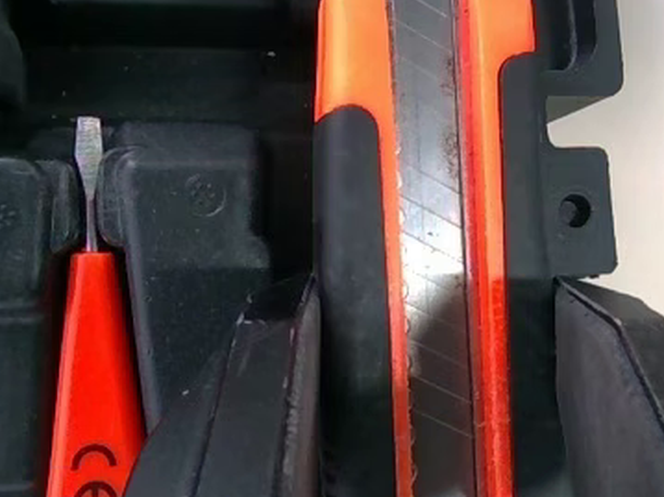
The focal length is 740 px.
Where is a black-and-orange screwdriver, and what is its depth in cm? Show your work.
Position in the image: (100, 416)
Opposite edges: (56, 409), (140, 416)
Size in pixels = √((140 - 56)² + (416 - 409)²) = 84 px
Actual size ≈ 1.1 cm
Distance = focal length · actual size / size in pixels = 740 · 1.1 / 84 = 9.7 cm
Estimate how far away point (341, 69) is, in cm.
10.3
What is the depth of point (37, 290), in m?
0.095
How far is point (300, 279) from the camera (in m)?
0.098
